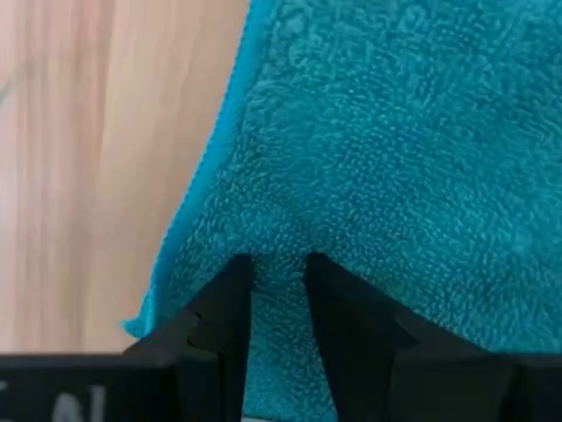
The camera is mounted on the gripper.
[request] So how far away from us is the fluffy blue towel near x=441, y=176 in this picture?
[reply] around 92 millimetres
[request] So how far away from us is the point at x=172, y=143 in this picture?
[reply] around 89 millimetres
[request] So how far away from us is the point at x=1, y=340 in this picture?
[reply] around 103 millimetres
